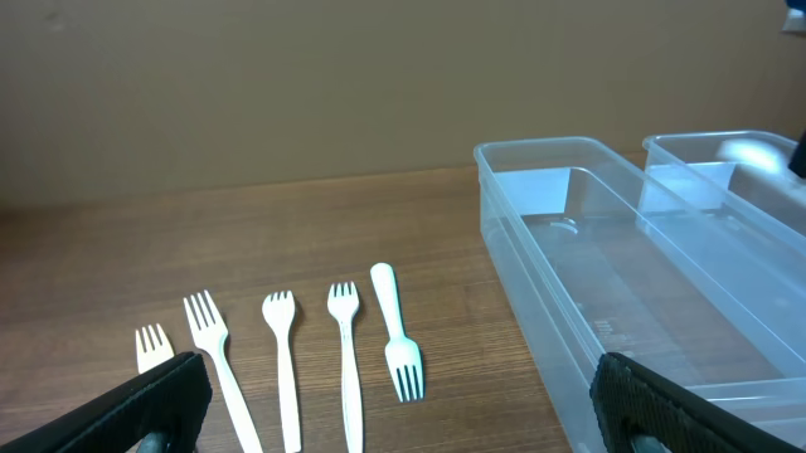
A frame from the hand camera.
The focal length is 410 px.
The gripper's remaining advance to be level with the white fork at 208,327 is 8.3 inches.
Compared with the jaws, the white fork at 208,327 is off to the left.
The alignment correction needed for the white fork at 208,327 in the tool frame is 6.7 inches to the left and 6.4 inches down.
